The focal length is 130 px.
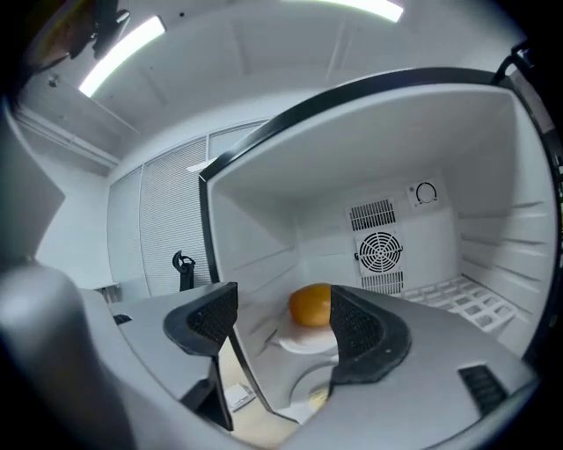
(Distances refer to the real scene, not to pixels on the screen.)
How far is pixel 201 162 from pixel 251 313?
1546 millimetres

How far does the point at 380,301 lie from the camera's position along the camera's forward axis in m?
0.054

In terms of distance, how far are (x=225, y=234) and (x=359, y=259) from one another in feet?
0.796

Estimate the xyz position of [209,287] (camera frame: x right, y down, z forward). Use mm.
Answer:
(-44, 40, 69)

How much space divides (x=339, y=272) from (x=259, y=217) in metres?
0.200

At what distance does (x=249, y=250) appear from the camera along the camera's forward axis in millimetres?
179

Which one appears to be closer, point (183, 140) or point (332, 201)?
point (332, 201)

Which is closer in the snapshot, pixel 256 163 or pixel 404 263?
pixel 256 163

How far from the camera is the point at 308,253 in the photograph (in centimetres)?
29.1

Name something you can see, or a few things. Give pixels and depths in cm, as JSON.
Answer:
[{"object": "white plate", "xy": [303, 342], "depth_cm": 13.1}, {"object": "round orange food", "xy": [310, 304], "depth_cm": 15.9}]

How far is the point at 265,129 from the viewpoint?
0.101m

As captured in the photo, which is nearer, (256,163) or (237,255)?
(256,163)

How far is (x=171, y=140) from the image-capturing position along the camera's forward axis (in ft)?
4.178

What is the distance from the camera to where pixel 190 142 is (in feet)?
4.037

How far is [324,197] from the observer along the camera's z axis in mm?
251

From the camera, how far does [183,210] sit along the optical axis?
1110 millimetres

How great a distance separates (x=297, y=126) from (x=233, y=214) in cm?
12.6

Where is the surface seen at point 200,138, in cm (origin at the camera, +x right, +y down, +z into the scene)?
(-95.6, -96.7, 124.1)
